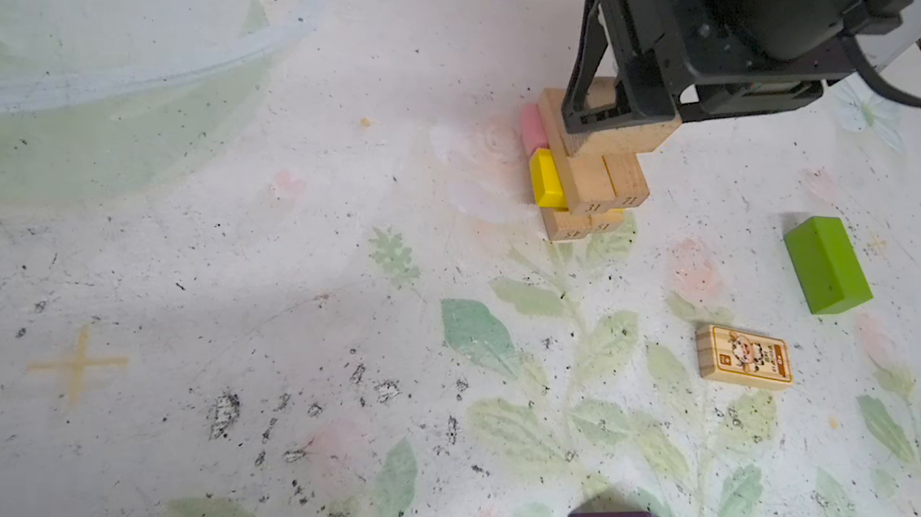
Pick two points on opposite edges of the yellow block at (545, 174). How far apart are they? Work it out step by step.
Physical span ≈ 3.4 cm
Edge pixels: (541, 149), (552, 208)
Span in the image = √((552 - 541)² + (208 - 149)²) = 60 px
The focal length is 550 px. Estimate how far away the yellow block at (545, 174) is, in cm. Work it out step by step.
Depth = focal length · physical span / span in the image = 550 · 3.4 / 60 = 31.2 cm
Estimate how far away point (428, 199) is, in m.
0.323
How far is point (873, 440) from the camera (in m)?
0.370
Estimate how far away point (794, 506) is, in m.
0.327
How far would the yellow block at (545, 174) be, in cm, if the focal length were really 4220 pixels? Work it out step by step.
Depth = focal length · physical span / span in the image = 4220 · 3.4 / 60 = 239.1 cm
